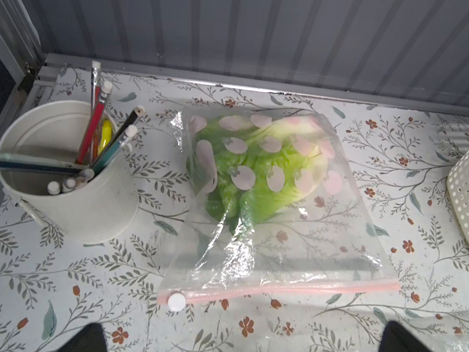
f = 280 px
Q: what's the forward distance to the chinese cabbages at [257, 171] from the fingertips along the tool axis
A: 7.5in more.
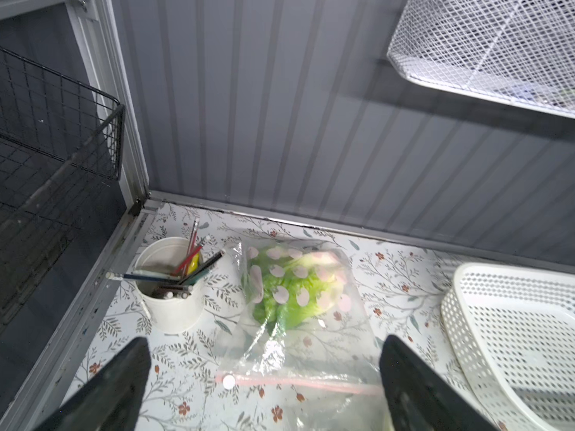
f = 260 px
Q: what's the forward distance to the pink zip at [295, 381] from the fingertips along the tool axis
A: 6.4in more.
